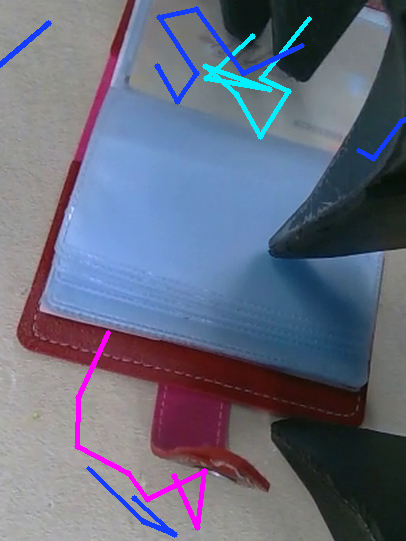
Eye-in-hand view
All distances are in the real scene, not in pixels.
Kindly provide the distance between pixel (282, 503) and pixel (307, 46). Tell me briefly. Just about 13.0 cm.
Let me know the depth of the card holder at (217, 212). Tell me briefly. About 15.9 cm.
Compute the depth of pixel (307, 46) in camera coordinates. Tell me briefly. Depth: 15.0 cm.
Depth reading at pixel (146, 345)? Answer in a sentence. That's 14.5 cm.
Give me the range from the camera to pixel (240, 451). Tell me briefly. Estimated at 14.4 cm.
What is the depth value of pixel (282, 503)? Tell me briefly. 14.2 cm.
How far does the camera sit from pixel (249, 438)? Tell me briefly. Approximately 14.6 cm.
